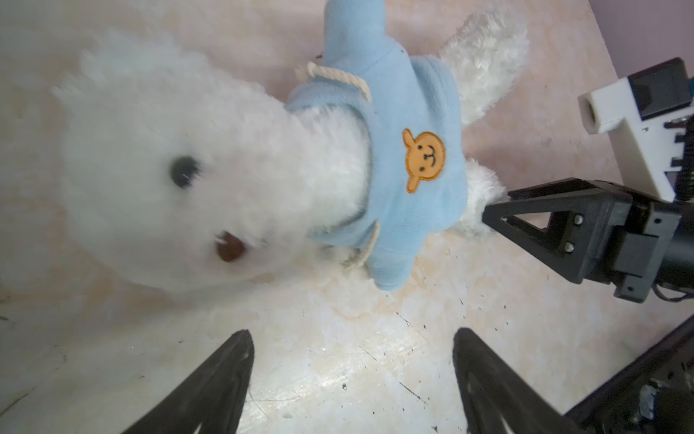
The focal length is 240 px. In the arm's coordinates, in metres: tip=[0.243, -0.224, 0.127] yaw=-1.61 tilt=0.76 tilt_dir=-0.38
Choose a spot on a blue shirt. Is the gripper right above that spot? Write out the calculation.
Blue shirt: at (418, 188)
Where the gripper would land: (305, 305)
Offset right in the image ~ 0.055 m
Offset up in the image ~ 0.073 m
Image right, in the arm's axes = (cos(yaw), sin(yaw)) = (cos(-1.61), sin(-1.61)) = (-0.039, -0.999)
Image up, in the arm's axes = (-sin(yaw), cos(yaw)) = (0.999, -0.039)
Move = offset right * image right + offset up * image up = 0.055 * (-0.039, -0.999) + 0.073 * (0.999, -0.039) = (0.071, -0.058) m
Goal = tip + move = (0.243, -0.224) + (0.071, -0.058) = (0.314, -0.282) m
Distance to move = sqrt(0.071**2 + (-0.058)**2) = 0.092 m
Lined up (within 0.02 m)? 0.092 >= 0.02, so no
